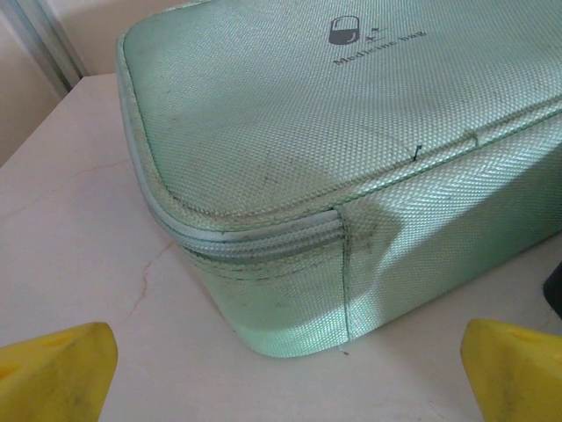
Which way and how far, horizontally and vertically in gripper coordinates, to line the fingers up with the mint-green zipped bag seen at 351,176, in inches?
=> 0.8 inches right, 1.4 inches up
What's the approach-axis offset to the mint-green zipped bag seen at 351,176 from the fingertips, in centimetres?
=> 2.9 centimetres
